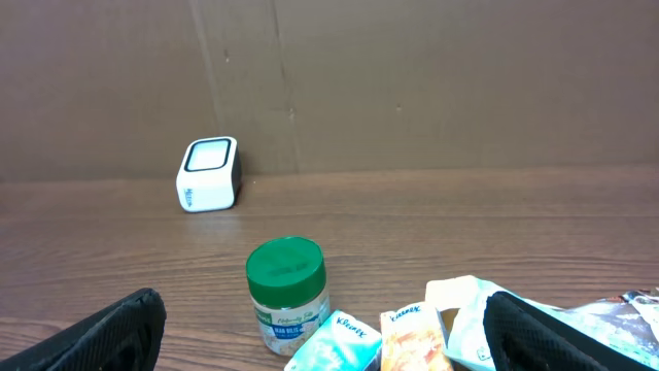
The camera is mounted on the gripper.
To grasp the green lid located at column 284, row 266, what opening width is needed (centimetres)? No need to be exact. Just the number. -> 6
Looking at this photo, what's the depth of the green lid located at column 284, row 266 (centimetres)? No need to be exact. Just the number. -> 27
